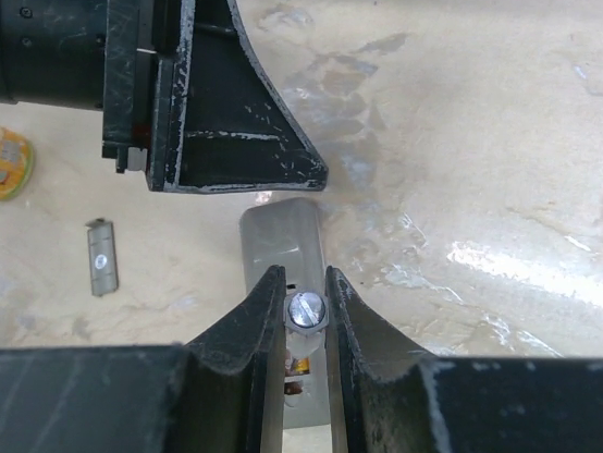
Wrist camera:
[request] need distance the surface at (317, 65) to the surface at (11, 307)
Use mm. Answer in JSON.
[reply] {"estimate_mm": 317}
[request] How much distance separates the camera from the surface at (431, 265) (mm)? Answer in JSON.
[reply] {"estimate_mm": 243}
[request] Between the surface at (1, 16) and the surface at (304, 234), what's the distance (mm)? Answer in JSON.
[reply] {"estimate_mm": 171}
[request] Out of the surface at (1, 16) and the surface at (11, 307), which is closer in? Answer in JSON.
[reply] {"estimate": "surface at (1, 16)"}
